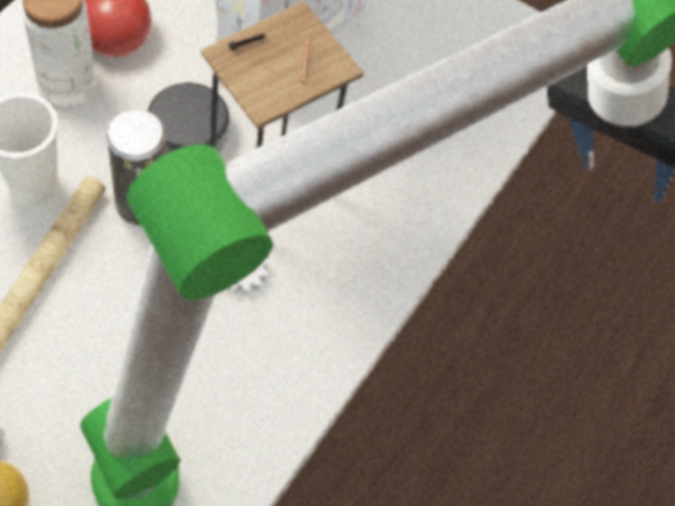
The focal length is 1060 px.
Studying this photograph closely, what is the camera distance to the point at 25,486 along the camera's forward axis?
883 millimetres

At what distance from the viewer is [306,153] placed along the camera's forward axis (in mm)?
578

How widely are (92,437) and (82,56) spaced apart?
405 mm

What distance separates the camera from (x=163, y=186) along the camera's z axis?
0.547m

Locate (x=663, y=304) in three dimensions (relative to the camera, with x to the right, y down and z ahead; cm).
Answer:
(56.9, 8.7, 191.7)

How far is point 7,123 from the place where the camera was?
38.81 inches

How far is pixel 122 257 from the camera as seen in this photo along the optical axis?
3.364 feet

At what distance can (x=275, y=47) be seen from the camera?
2.953 ft

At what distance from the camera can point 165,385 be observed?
2.272ft

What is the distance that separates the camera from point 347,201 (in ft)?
3.552

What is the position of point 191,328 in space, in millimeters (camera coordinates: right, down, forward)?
(-86, 44, 630)

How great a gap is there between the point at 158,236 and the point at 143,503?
411 mm

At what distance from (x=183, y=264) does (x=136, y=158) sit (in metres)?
0.409
